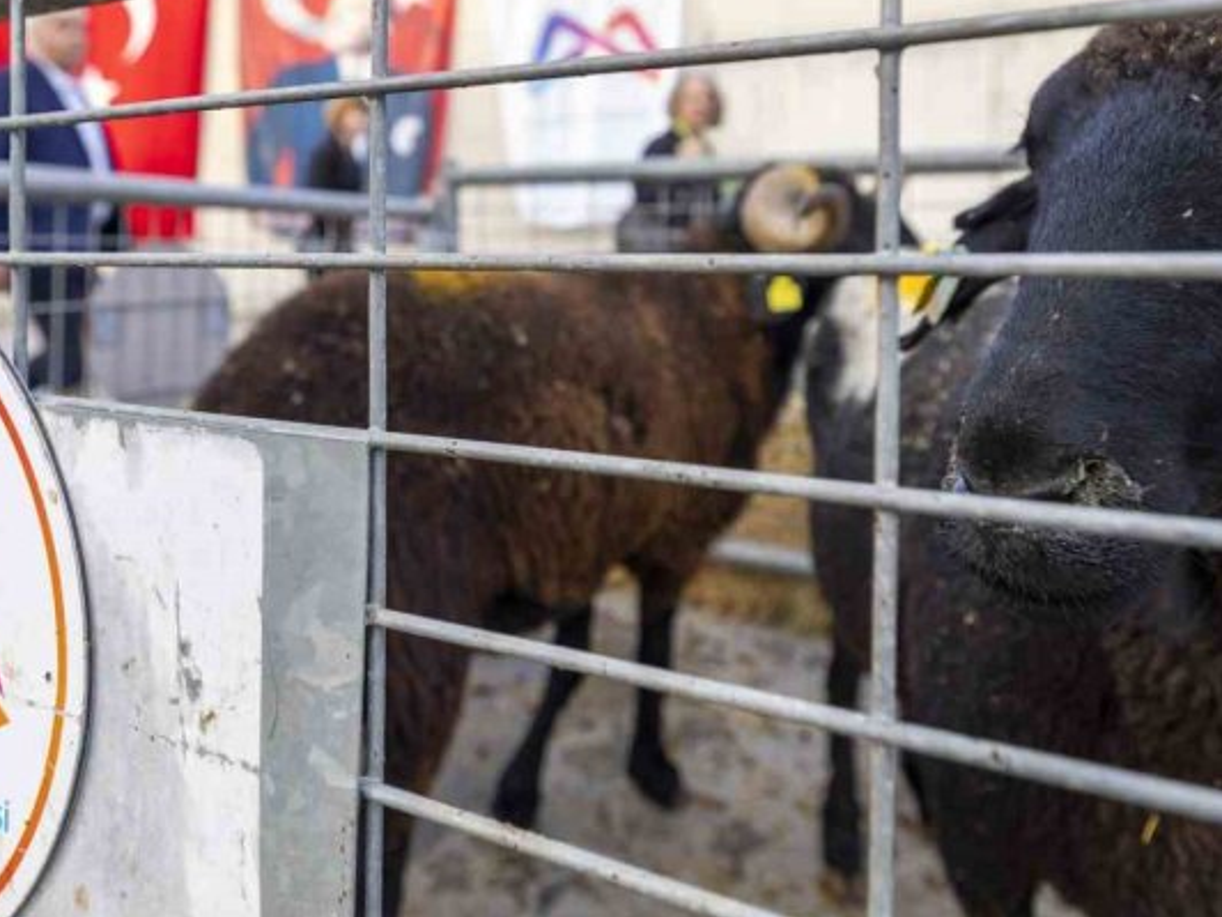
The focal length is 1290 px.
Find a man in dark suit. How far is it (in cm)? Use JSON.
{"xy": [44, 219], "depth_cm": 314.6}
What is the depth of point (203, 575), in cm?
100.4
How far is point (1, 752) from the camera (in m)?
1.086
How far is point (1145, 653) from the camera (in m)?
1.433
